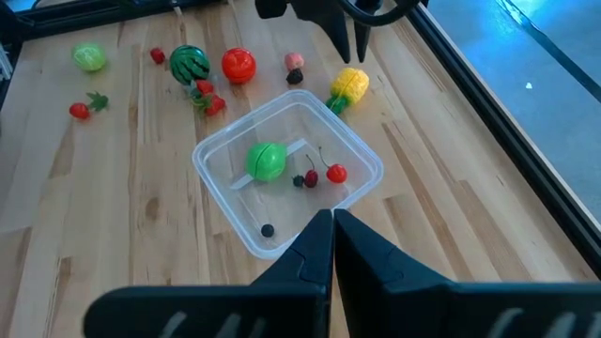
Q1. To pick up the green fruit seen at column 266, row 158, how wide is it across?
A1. I'd put it at 4.8 cm.

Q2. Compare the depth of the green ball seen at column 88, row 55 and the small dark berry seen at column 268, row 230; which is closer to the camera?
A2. I'd say the small dark berry.

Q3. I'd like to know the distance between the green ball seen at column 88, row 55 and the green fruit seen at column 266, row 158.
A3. Approximately 39.0 cm.

